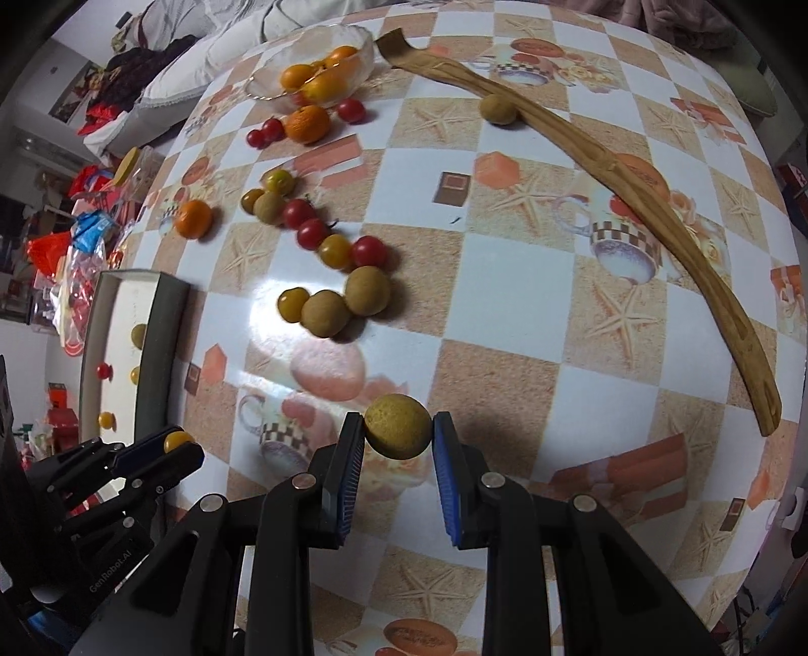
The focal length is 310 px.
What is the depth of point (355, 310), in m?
0.167
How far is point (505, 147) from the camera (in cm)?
16.9
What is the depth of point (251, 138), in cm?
22.4
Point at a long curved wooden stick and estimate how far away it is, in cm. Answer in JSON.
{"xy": [590, 153], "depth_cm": 14.4}
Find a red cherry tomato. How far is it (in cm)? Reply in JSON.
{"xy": [312, 231], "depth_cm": 18.0}
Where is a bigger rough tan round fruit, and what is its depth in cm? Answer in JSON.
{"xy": [397, 422], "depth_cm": 11.1}
